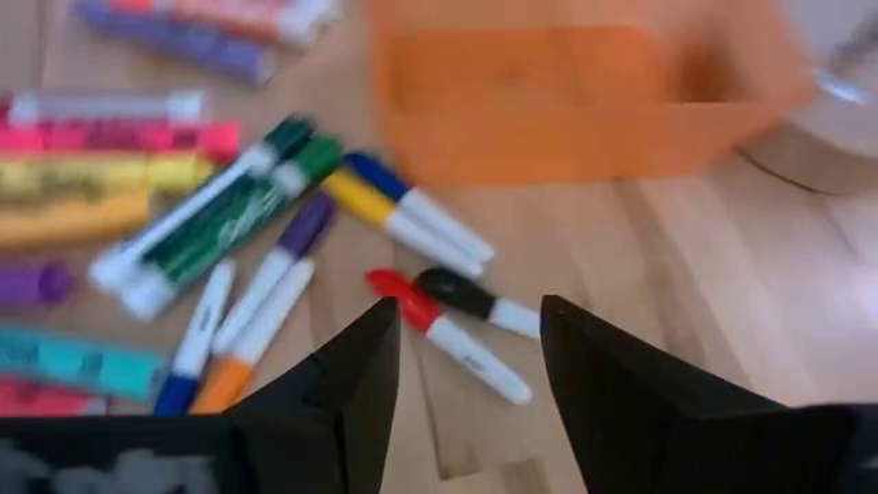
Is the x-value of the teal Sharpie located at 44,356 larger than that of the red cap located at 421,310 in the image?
No
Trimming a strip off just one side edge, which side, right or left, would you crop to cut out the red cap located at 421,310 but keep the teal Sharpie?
Right
